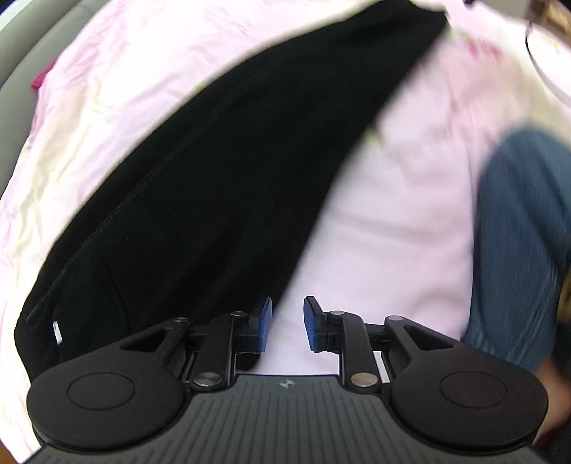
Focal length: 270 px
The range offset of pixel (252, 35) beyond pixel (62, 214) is 5.6 cm.
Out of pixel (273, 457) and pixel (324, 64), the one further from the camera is pixel (324, 64).
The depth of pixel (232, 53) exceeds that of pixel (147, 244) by 10.4 cm.
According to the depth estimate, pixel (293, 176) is 26.5 cm from the camera.
